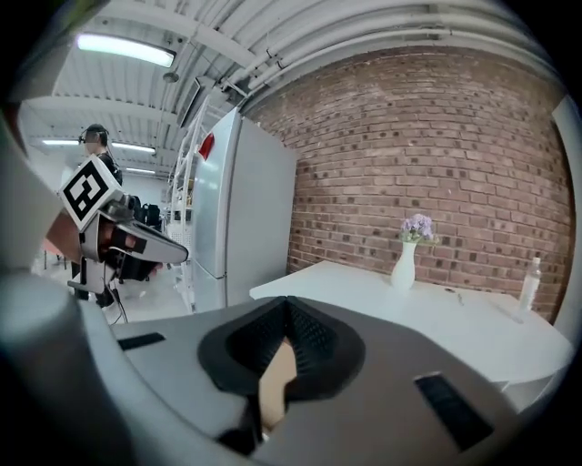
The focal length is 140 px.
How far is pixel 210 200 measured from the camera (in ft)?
2.020

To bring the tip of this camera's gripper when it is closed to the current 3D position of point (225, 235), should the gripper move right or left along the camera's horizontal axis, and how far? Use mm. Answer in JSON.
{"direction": "left", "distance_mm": 289}

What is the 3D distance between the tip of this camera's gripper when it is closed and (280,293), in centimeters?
36.8

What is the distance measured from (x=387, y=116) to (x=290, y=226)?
994 millimetres

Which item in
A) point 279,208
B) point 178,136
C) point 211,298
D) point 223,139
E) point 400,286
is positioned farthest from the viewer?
point 178,136

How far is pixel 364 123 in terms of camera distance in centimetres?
69.9

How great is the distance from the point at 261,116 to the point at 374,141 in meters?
1.362

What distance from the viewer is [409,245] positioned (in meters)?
0.462

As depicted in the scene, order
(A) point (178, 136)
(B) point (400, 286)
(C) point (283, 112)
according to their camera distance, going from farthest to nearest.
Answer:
(A) point (178, 136) → (C) point (283, 112) → (B) point (400, 286)

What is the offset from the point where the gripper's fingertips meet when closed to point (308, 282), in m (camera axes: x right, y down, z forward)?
(0.086, 0.163, 0.437)

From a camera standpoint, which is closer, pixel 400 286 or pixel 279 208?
pixel 400 286

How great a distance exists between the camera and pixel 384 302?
38.9cm

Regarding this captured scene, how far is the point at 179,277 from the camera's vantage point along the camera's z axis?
1209 millimetres

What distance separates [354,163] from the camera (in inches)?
30.10

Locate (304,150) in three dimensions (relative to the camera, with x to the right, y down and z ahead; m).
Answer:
(0.116, -0.628, 0.994)

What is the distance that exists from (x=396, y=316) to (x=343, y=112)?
1.205m

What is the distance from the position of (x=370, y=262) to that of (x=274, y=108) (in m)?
1.729

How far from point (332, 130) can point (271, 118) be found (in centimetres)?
80.6

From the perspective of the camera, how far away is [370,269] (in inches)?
28.03

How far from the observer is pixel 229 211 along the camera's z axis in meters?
0.605

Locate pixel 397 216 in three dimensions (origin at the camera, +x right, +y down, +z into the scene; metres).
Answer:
(0.580, -0.075, 0.624)

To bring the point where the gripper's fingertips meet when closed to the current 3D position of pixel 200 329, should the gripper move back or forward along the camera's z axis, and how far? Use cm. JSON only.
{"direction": "back", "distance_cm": 6.0}

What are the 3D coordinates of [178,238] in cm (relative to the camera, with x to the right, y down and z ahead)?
(-110.3, 8.7, 115.1)

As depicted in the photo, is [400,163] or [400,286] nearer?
[400,286]

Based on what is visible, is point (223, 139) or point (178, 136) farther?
point (178, 136)

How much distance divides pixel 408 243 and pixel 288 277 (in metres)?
0.533

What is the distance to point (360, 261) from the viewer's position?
2.462ft
